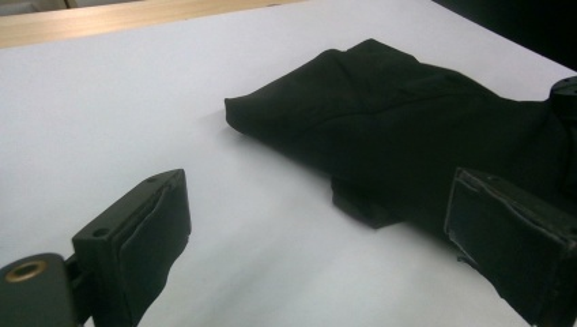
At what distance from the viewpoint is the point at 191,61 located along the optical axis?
0.27m

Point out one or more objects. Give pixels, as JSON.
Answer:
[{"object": "cloth", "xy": [408, 128]}]

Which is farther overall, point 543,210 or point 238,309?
point 238,309

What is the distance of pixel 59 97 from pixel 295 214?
0.19m

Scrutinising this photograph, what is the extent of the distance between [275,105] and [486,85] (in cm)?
27.4

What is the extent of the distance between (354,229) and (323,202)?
26mm

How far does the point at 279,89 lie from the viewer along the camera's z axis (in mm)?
214

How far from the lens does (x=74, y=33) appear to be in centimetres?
29.9

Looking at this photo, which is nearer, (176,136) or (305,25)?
(176,136)

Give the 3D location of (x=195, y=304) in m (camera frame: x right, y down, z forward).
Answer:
(-0.045, 0.068, 0.142)

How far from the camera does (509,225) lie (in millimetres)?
70

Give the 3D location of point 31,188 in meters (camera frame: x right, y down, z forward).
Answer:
(-0.144, 0.014, 0.165)

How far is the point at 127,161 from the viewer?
18.7 cm

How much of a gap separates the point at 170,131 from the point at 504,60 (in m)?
0.42

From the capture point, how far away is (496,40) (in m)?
0.42

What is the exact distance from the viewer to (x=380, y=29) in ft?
1.25

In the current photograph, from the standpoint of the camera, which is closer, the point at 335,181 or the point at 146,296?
the point at 146,296

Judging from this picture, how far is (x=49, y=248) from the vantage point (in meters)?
0.15
